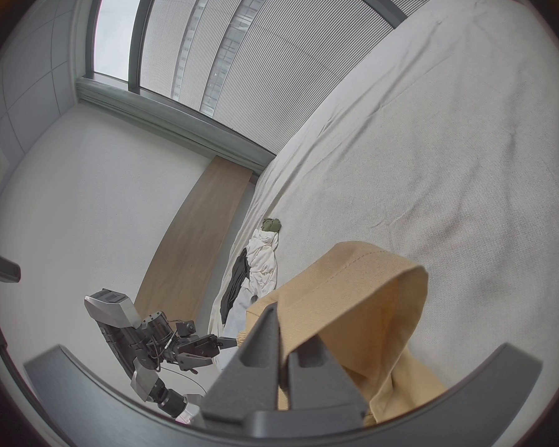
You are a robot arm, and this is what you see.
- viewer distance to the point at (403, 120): 9.4 inches
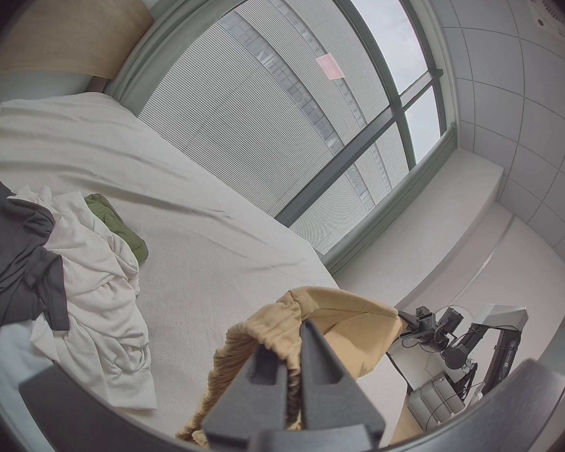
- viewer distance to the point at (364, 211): 72.9 inches
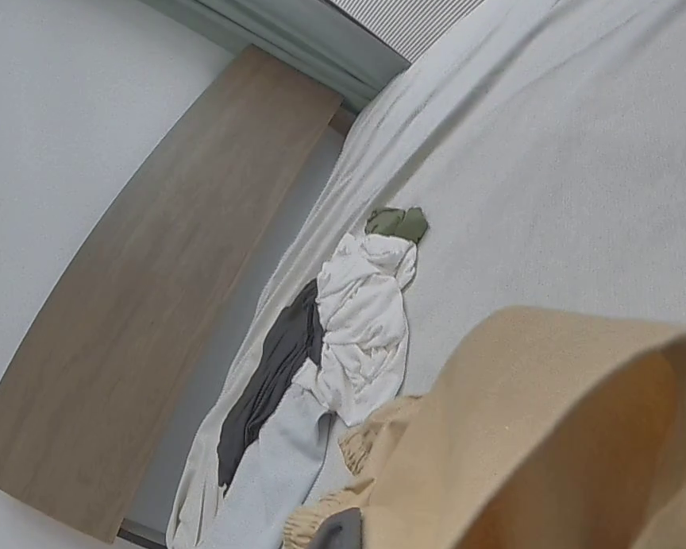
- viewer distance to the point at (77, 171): 40.6 inches
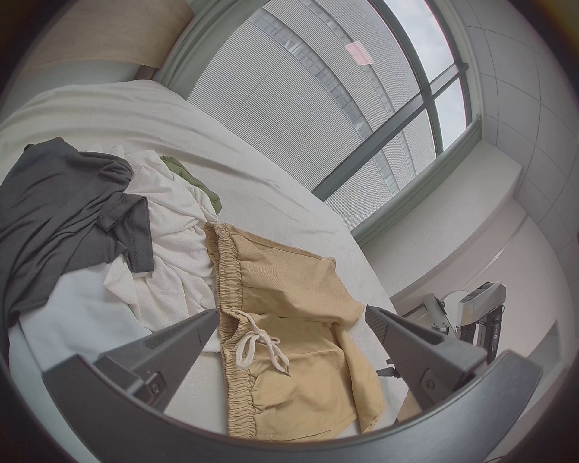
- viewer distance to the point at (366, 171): 55.6 inches
